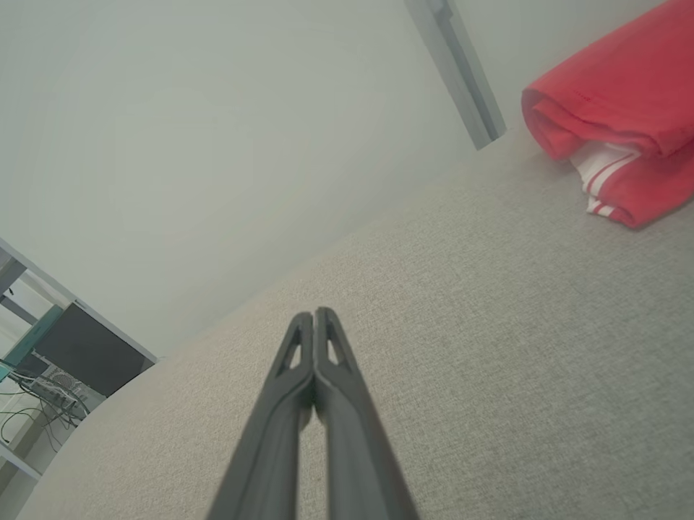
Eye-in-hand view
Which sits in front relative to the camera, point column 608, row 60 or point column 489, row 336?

Point column 489, row 336.

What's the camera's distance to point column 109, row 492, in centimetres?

34.2 centimetres.

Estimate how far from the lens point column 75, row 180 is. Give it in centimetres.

71.9 centimetres.

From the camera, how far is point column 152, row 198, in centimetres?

75.8 centimetres.

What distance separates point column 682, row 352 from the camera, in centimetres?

16.8 centimetres.

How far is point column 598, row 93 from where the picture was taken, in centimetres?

28.0 centimetres.

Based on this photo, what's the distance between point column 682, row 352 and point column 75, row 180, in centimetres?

94.3 centimetres.

